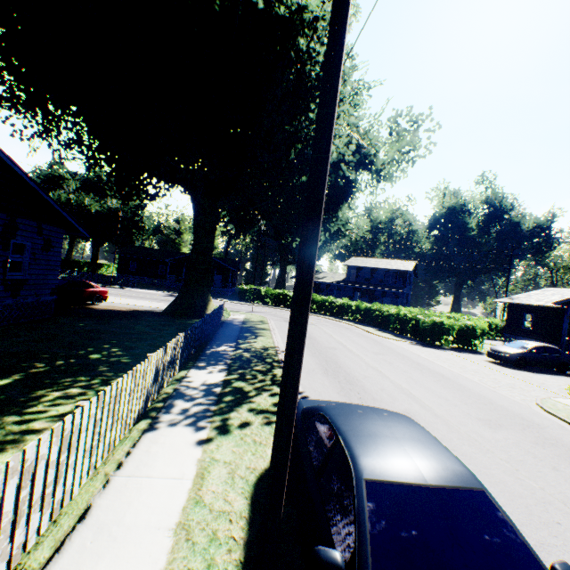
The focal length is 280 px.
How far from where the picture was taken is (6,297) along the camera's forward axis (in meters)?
11.6

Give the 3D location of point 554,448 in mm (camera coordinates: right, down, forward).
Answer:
(6883, 4175, 7281)

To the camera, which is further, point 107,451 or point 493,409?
point 493,409

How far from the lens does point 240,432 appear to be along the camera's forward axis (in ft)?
19.2

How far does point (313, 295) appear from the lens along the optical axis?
37469 mm

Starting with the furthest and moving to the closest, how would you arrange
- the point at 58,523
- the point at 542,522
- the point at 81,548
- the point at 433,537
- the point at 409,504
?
the point at 542,522 → the point at 58,523 → the point at 81,548 → the point at 409,504 → the point at 433,537

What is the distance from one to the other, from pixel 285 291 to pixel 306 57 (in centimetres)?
2898

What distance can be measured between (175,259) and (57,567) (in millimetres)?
46799

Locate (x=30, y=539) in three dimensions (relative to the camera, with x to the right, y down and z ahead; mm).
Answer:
(-2724, 2724, 3053)

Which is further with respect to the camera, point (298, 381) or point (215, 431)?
point (215, 431)

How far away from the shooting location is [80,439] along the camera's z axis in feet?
12.4

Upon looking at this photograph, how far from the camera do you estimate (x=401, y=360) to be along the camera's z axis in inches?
601

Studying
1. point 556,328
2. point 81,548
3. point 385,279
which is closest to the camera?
point 81,548

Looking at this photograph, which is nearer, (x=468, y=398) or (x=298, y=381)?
(x=298, y=381)

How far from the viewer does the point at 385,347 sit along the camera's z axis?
60.2 feet

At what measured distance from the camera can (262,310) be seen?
31234 mm

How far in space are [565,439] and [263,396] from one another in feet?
28.0

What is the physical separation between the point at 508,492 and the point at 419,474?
4.21 meters

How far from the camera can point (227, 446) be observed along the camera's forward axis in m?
5.30

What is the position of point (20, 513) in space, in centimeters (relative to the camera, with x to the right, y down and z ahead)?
(-264, 229, 285)

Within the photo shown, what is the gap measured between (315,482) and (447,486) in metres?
1.32

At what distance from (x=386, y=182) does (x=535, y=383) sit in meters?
15.6

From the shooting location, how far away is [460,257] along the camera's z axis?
77.5 metres
